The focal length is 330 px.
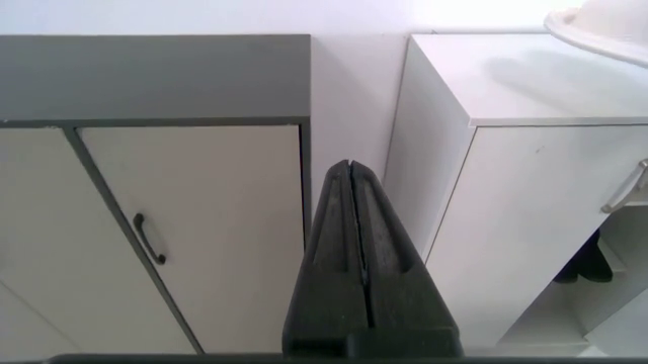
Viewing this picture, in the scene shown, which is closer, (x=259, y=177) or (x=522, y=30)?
(x=259, y=177)

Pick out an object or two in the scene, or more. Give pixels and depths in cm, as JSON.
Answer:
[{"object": "curved handle", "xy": [627, 187], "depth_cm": 38.8}, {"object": "flat white door panel", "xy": [536, 222], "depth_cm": 42.6}]

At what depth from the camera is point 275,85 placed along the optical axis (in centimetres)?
35.4

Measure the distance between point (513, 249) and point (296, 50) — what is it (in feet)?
1.326

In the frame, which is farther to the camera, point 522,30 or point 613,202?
point 522,30

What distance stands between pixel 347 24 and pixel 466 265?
397 mm

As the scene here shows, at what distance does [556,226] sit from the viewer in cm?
43.3

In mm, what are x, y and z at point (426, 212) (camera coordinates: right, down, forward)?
(141, 35, 448)

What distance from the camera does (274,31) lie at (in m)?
0.498

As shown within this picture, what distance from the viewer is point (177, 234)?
416 mm

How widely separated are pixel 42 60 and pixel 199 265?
0.321 m

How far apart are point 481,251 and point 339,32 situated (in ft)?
1.249

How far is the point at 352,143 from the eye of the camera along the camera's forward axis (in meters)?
0.648

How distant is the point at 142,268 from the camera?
467 mm

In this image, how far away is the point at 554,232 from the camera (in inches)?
17.33

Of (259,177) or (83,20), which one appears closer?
(259,177)

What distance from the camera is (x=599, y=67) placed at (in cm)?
41.3

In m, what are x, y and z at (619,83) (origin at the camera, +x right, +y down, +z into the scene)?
(0.339, -0.118, 0.377)
